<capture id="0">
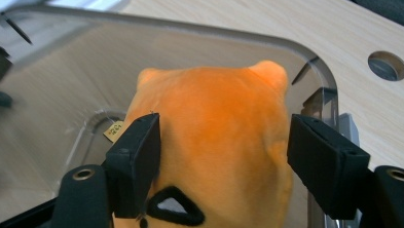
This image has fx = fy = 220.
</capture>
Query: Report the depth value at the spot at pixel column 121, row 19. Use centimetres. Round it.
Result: Approximately 16 cm
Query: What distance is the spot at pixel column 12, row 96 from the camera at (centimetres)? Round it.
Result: Approximately 28 cm
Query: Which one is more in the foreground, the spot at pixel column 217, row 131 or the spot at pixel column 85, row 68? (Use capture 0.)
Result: The spot at pixel column 217, row 131
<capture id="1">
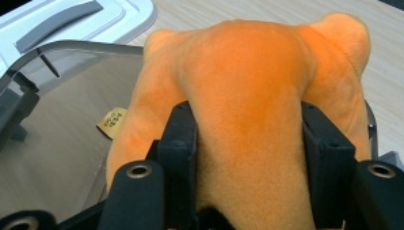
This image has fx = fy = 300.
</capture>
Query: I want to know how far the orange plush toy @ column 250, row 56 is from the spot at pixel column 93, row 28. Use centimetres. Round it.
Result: Approximately 37 cm
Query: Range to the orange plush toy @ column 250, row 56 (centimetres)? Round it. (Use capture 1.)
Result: Approximately 9 cm
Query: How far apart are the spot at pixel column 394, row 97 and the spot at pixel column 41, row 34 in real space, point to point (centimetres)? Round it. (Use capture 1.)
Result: Approximately 44 cm
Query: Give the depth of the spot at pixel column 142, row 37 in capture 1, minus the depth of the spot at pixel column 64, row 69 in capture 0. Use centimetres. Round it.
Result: 11 cm
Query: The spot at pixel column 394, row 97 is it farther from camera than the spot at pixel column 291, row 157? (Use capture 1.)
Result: Yes
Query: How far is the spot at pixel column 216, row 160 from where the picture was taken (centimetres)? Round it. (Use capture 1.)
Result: Approximately 8 cm
